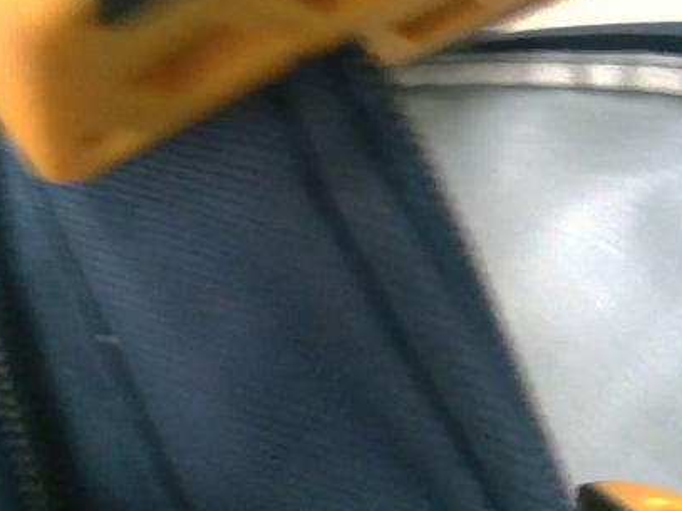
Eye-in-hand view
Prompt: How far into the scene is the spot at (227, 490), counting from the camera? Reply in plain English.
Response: Relative to the camera, the spot at (227, 490) sits at a depth of 65 mm.

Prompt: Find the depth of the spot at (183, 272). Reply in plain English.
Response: From the lens, the spot at (183, 272) is about 63 mm away.

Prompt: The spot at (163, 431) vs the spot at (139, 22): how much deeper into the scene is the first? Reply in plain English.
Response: The range offset of the spot at (163, 431) beyond the spot at (139, 22) is 31 mm.

